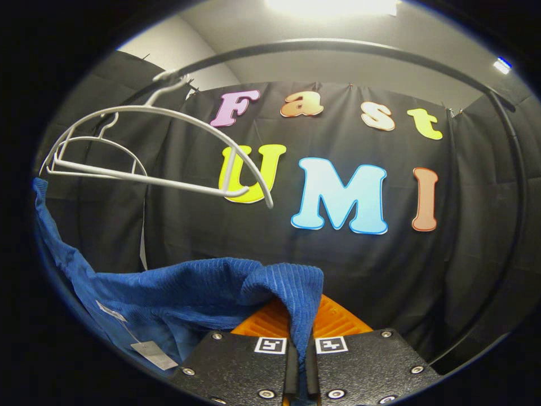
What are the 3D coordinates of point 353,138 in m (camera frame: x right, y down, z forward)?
(0.346, -0.318, 0.672)

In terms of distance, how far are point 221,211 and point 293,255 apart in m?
0.359

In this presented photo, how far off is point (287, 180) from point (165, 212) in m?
0.637

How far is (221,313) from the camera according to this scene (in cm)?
14.0

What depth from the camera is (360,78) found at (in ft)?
4.762

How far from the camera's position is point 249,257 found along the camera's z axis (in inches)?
26.37

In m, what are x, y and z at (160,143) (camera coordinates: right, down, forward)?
(-0.694, -0.409, 0.910)

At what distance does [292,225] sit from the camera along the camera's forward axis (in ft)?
2.142

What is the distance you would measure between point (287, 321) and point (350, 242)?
1.875 ft

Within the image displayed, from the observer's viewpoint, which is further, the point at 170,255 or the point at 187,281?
the point at 170,255

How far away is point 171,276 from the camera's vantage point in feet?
0.463

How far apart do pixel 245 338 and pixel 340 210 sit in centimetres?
60.4

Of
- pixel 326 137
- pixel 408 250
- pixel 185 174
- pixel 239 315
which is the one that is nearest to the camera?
pixel 239 315

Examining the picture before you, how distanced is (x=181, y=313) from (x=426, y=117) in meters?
1.240

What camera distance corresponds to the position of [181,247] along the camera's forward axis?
747 millimetres

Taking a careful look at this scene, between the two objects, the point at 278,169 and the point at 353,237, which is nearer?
the point at 353,237

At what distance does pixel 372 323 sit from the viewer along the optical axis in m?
0.533

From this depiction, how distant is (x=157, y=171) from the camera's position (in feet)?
2.893

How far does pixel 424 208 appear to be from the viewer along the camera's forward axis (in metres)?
0.521

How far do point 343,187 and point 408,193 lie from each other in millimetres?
278

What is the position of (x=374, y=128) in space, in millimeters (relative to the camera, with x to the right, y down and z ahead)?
(460, -396, 663)

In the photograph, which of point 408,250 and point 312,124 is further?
point 312,124

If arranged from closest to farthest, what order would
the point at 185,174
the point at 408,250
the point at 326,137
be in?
the point at 408,250 → the point at 326,137 → the point at 185,174
